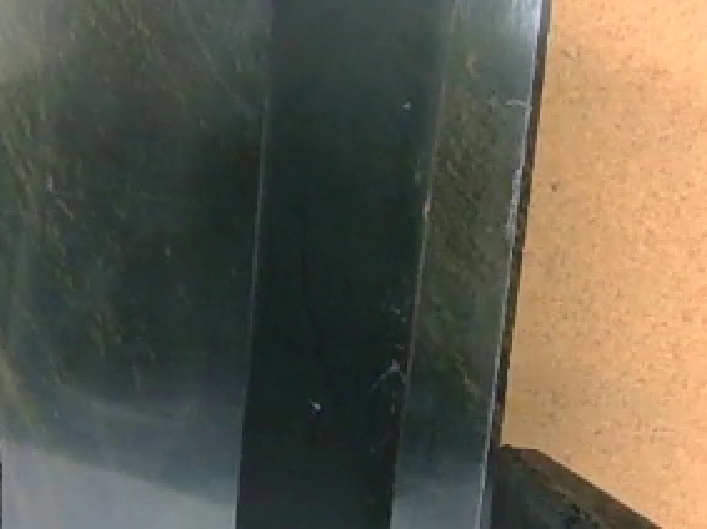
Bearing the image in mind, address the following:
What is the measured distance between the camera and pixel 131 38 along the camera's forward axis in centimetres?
14.1

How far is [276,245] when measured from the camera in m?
0.145

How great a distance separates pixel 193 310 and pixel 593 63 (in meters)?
0.063

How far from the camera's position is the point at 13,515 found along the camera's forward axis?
0.163 m

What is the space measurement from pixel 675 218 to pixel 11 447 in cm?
10.1

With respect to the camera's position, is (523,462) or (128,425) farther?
(128,425)

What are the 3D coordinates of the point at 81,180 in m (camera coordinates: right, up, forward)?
(-0.038, 0.011, 0.147)

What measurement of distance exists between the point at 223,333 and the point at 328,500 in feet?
0.094

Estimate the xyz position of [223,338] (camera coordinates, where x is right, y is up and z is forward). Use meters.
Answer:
(-0.019, -0.011, 0.153)

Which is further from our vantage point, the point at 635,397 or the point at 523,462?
the point at 635,397

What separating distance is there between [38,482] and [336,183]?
0.218 ft

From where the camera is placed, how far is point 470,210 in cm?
14.5

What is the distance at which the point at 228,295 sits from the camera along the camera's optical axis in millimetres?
151

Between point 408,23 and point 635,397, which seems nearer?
point 408,23

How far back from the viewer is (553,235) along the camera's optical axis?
0.492 feet

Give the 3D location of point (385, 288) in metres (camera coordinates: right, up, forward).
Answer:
(0.004, -0.003, 0.147)

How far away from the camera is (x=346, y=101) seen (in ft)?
0.457

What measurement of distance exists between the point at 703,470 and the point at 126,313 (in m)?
0.086

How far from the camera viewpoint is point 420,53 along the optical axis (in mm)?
137

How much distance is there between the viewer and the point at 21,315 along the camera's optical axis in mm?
152
